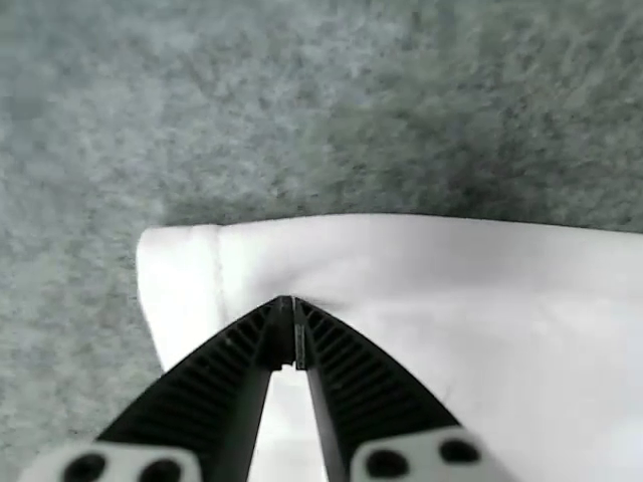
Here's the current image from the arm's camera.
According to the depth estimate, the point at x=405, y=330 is 14.9 cm from the camera.
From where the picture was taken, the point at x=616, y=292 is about 14.1 cm away.
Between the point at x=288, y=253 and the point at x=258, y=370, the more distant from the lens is the point at x=288, y=253.
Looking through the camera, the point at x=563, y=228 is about 13.6 cm away.
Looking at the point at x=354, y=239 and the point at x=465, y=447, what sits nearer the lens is the point at x=465, y=447.
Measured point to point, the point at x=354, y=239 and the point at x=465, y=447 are 7.4 cm apart.
